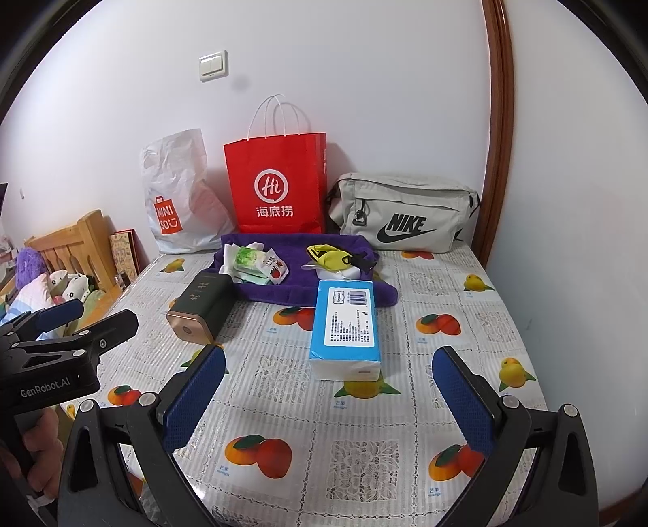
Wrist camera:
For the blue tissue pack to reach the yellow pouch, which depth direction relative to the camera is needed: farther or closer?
farther
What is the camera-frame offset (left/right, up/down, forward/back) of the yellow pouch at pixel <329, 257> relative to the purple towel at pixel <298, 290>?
right by 55 millimeters, then up by 59 millimeters, then forward by 24 millimeters
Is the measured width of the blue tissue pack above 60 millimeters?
yes
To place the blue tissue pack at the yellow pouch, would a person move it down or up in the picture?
up
